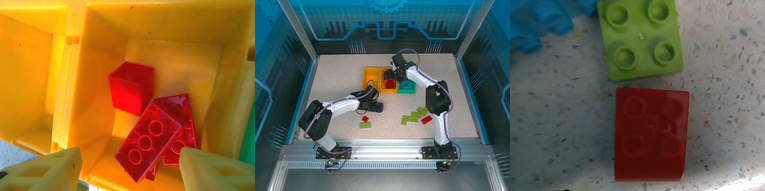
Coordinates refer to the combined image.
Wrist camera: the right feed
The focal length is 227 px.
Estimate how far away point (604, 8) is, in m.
0.09
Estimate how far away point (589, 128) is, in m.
0.11
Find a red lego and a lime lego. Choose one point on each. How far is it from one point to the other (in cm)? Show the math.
Red lego: at (651, 134), depth ≈ 9.7 cm
Lime lego: at (642, 36), depth ≈ 9.2 cm
Difference across the image ≈ 4.0 cm
Depth difference = 9.7 − 9.2 = 0.5 cm
Total distance = √(difference across the image² + depth difference²) = √(4.0² + 0.5²) = 4.0 cm
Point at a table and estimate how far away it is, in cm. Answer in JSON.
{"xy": [763, 68], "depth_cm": 12.3}
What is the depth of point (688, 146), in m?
0.12
